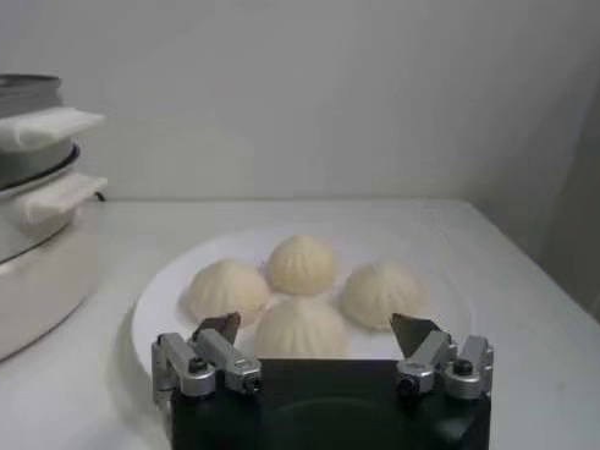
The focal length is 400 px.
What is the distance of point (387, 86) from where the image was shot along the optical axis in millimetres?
588

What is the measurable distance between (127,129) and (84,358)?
0.39 m

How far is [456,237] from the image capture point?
0.64 m

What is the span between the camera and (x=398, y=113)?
603 mm

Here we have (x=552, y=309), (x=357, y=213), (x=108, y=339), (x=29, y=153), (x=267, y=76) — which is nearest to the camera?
(x=29, y=153)

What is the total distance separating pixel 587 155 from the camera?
622 mm

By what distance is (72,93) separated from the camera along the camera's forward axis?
60.8cm

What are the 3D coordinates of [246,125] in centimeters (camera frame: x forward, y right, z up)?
(61.8, -8.3, 15.4)

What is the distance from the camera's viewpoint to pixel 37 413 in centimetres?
30.0

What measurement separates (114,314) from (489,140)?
1.878 feet

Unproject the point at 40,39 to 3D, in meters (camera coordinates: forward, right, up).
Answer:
(0.581, -0.380, 0.271)

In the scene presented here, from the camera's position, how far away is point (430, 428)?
5.11 inches

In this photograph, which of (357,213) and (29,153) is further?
(357,213)

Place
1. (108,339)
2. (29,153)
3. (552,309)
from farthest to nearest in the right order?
(552,309) → (108,339) → (29,153)

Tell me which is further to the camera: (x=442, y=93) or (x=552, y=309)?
(x=442, y=93)

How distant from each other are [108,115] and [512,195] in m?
0.66

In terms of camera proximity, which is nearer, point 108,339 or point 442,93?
point 108,339

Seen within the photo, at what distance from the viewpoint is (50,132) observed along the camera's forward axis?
30.4 centimetres

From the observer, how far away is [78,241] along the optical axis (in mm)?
416

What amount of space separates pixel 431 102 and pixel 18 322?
0.57m

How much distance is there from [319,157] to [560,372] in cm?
41.8

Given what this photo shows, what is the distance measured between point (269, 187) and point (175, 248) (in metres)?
0.19

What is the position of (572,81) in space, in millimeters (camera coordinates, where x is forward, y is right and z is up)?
(577, 394, 208)
